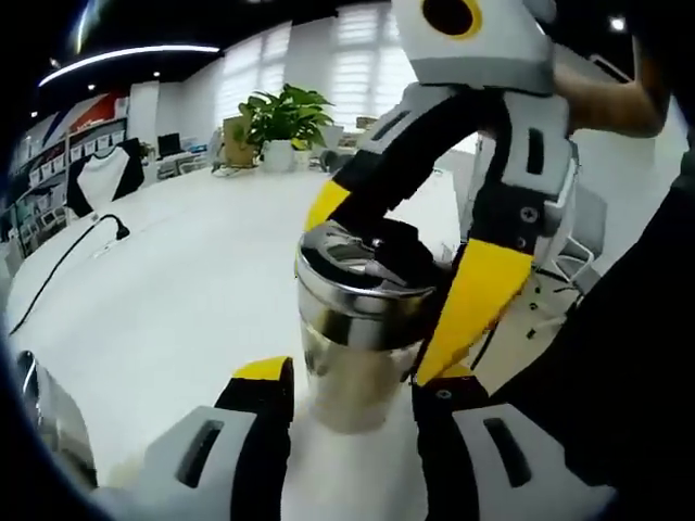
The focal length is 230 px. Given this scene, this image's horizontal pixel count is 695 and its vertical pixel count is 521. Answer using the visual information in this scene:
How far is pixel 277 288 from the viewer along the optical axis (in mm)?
237

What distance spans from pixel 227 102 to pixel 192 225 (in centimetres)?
434.7

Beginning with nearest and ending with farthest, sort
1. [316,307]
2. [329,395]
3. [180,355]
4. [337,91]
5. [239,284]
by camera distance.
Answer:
[316,307] → [329,395] → [180,355] → [239,284] → [337,91]

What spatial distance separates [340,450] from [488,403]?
9.9cm

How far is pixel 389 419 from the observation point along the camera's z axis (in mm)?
128

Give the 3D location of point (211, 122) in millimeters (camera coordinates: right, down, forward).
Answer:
(-2868, -2724, 3274)

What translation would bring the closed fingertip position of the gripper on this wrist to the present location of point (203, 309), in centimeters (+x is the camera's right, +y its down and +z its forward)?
(-14.8, 0.1, 6.3)

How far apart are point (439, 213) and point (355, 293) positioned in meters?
0.583

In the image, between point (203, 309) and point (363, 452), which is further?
point (203, 309)

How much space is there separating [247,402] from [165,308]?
0.193 meters

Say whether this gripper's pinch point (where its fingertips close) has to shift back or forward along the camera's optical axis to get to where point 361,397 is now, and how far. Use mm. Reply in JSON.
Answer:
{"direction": "back", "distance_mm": 32}

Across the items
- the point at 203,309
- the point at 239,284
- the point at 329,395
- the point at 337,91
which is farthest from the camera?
the point at 337,91

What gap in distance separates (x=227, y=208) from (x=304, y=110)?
1.717 feet

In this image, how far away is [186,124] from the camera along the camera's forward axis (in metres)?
3.124

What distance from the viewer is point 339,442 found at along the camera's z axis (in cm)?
11.0

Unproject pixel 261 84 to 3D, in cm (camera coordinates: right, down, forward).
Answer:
(-145.6, -270.8, 254.8)

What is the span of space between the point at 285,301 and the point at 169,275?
164 millimetres

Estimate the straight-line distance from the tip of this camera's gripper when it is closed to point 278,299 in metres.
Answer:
0.125

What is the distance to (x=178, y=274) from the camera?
22.3cm

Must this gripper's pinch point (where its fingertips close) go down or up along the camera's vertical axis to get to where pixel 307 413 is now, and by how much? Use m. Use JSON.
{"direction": "down", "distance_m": 0.053}

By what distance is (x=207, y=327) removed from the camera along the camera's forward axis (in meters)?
0.171

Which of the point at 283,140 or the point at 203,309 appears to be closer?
the point at 203,309

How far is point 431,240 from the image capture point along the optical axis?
1.330 ft

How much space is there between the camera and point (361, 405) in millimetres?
96

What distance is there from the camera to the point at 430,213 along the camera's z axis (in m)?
0.572

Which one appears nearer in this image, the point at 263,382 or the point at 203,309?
the point at 263,382

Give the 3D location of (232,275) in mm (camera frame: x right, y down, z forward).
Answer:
(-145, 20, 244)
